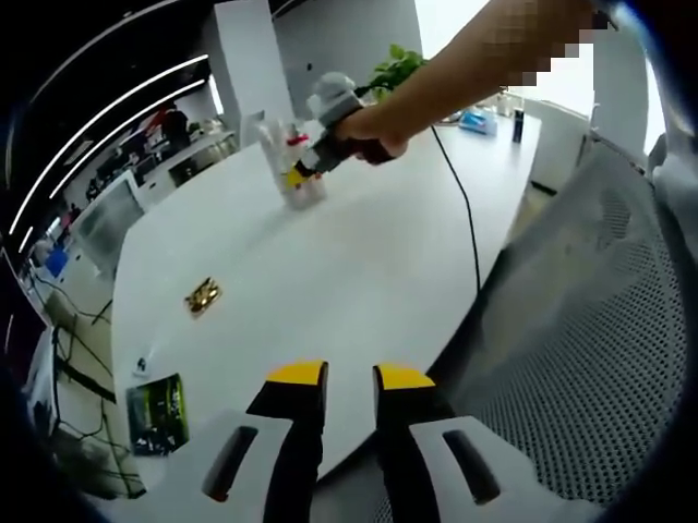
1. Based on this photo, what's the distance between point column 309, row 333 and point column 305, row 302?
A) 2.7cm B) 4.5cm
B) 4.5cm
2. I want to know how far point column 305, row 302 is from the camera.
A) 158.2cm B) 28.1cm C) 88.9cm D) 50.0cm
B) 28.1cm
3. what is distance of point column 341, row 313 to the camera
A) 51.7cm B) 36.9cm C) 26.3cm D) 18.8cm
C) 26.3cm
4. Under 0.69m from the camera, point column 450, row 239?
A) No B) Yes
B) Yes
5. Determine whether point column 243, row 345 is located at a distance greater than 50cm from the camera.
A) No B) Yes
A) No
